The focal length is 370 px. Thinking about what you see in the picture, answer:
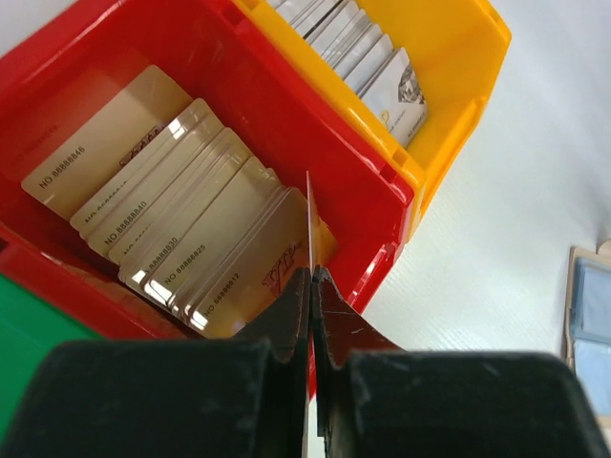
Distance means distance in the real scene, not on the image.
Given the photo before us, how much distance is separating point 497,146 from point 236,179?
0.765 ft

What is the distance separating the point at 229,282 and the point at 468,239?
19.4 cm

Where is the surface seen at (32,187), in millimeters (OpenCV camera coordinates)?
(-120, -18, 160)

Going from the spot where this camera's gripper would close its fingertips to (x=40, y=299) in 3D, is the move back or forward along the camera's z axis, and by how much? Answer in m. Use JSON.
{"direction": "back", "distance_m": 0.040}

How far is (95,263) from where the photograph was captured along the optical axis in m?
0.168

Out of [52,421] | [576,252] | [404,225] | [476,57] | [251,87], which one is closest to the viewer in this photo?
[52,421]

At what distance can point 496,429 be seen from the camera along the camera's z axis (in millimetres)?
30

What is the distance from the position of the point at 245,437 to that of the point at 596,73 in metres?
0.493

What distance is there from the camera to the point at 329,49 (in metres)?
0.222

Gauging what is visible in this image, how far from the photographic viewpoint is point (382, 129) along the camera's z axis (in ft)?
0.543

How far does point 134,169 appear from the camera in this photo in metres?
0.172

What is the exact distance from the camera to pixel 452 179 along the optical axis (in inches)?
11.28

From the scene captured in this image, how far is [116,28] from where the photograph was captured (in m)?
0.134

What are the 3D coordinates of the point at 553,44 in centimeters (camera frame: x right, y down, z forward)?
(23.3, -17.8, 35.3)

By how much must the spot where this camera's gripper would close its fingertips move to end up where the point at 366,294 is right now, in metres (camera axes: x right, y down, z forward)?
(0.029, 0.016, 0.051)

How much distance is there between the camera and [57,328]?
0.111 metres

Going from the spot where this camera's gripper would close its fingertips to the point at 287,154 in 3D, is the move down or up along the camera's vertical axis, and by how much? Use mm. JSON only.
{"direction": "up", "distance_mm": 58}

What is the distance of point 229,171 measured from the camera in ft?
0.627

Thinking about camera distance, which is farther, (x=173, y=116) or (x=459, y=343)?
(x=459, y=343)

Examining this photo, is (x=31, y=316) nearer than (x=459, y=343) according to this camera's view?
Yes

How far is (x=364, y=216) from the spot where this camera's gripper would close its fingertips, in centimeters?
6.2

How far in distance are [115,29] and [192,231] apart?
89 millimetres

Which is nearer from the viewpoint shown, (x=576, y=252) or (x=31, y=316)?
(x=31, y=316)

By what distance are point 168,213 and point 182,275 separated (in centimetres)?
3.0

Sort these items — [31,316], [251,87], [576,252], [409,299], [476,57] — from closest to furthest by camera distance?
1. [31,316]
2. [251,87]
3. [476,57]
4. [409,299]
5. [576,252]

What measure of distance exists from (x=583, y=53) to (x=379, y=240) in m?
0.344

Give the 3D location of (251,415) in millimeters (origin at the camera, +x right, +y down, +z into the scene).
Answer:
(-5, 17, 34)
